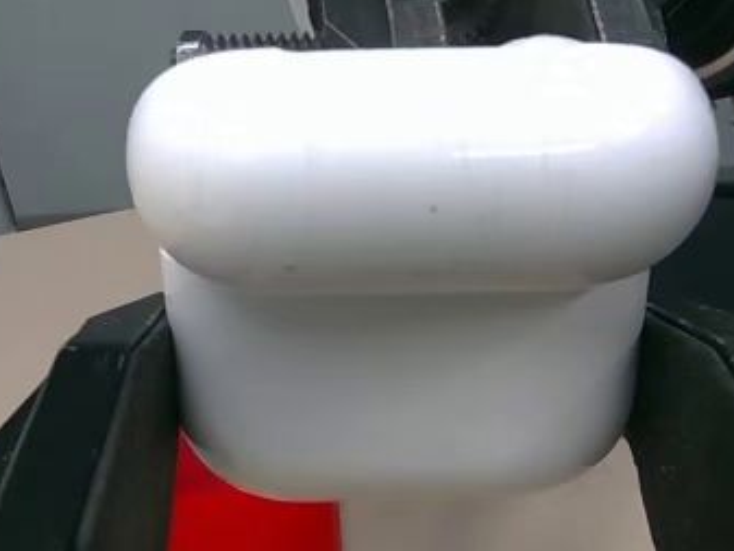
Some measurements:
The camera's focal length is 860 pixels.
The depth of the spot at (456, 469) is 8.9 centimetres.
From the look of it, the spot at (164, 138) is 6.9 centimetres from the camera.
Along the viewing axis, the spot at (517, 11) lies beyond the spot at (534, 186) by 9.1 centimetres.
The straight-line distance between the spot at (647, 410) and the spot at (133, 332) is 5.3 centimetres.
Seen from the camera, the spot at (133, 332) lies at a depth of 8.4 centimetres.
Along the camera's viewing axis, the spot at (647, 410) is 9.0 centimetres out.
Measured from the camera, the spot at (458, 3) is 16.0 centimetres away.
